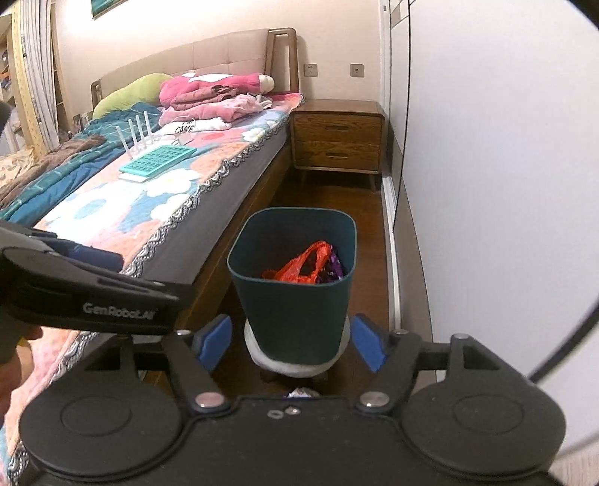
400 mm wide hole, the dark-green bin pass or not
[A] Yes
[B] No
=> A
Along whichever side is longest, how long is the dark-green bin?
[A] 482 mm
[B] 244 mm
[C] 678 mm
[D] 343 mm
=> D
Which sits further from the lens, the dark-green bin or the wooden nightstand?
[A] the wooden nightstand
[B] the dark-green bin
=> A
